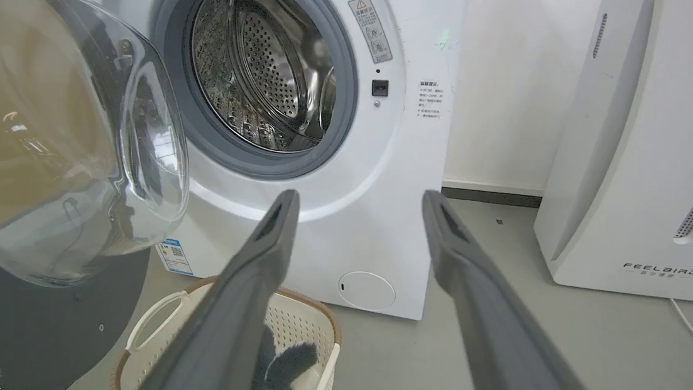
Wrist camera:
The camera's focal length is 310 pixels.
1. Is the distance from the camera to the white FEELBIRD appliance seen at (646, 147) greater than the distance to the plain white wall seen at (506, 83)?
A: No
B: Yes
A
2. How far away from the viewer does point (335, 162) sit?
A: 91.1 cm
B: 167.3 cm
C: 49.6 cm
C
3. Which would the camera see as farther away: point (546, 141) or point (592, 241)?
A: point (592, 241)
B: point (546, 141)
B
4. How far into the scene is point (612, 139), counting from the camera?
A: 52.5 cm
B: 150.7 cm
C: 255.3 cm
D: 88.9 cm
A
